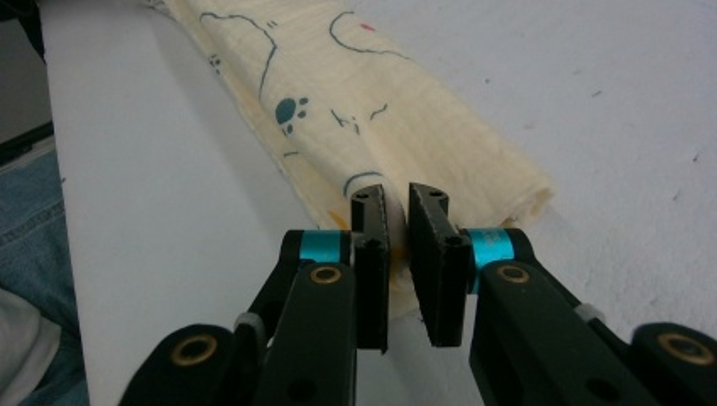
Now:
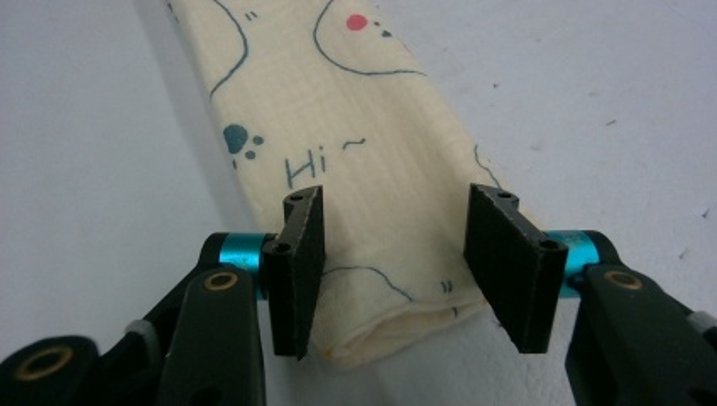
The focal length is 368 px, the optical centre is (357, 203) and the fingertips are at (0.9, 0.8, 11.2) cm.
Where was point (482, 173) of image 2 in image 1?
[483, 155]
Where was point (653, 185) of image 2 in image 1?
[642, 140]
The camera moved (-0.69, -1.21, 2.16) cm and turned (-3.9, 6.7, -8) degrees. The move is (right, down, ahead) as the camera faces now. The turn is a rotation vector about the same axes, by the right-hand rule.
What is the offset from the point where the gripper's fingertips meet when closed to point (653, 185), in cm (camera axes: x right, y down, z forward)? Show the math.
Same point in image 1: (642, 140)
Lens distortion: small
With the camera's turn undone = (642, 140) rotated by (3.9, -6.7, 8) degrees = (588, 155)
Disparity in x = 588 - 653 = -65 px
Pixels from centre = 588 - 357 = 231 px
Depth = (focal length · move right - pixels from centre · move ahead) / disparity = (368 · (-0.69) - 231 · 2.16) / (-65) = (-253.92 - 498.96) / (-65) = -752.88 / (-65) = 11.6 cm
Right of the camera ≈ 9.5 cm
Down from the camera ≈ -0.6 cm
Offset = (right, down, depth) - fingertips = (9.5, -0.6, 11.6) - (0.9, 0.8, 11.2) = (8.6, -1.4, 0.4) cm
Between the fingers? no
